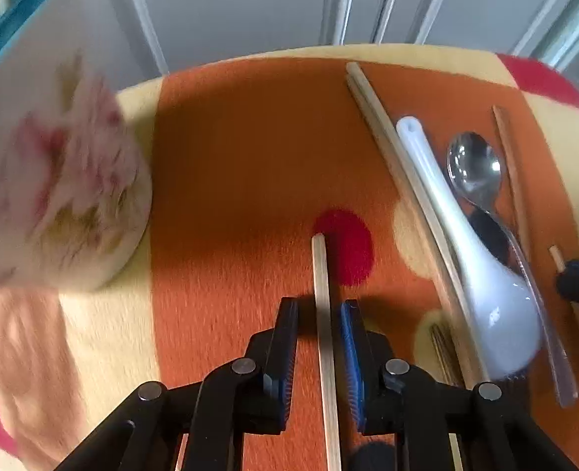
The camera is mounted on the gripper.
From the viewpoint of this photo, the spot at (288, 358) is 8.4 cm away.
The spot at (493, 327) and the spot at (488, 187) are 7.2 cm apart.
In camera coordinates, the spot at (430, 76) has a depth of 16.8 cm.
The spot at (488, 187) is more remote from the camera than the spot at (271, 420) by 6.9 cm.
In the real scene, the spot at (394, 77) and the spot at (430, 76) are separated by 2.8 cm, point to point.
